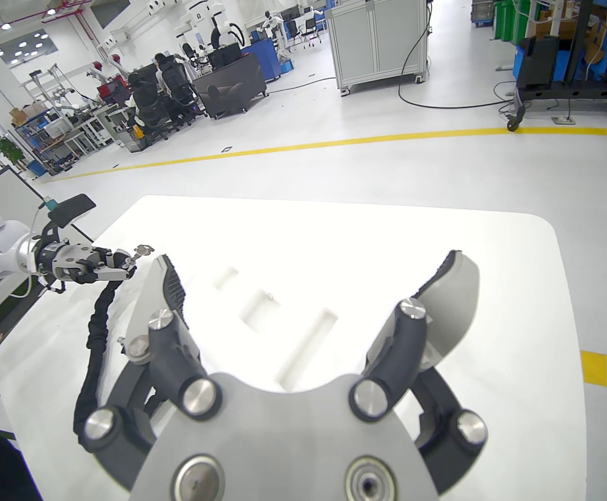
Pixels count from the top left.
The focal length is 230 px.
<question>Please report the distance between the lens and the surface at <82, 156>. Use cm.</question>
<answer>Its depth is about 541.9 centimeters.</answer>
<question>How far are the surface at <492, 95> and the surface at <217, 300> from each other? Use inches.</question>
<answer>It comes to 104.7 inches.</answer>
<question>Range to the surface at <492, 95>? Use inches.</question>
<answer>The surface at <492, 95> sits about 69.1 inches away.</answer>
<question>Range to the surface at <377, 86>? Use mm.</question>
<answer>I'd say 2667 millimeters.</answer>
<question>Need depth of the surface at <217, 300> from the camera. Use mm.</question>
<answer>Depth: 335 millimeters.</answer>
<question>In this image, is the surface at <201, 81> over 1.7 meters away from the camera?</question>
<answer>yep</answer>
